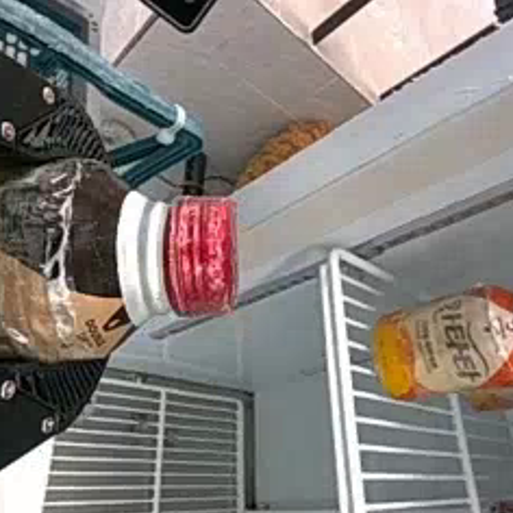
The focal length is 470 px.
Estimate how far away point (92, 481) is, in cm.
62.1
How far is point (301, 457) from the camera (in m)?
0.737
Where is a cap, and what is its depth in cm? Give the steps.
Location: (201, 259)
Edges: (201, 198), (201, 314)
Apparent span = 314 - 198 = 116 px
Physical span ≈ 3.8 cm
Depth = focal length × physical span / apparent span = 470 × 3.8 / 116 = 15.4 cm
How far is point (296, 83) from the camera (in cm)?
114.8
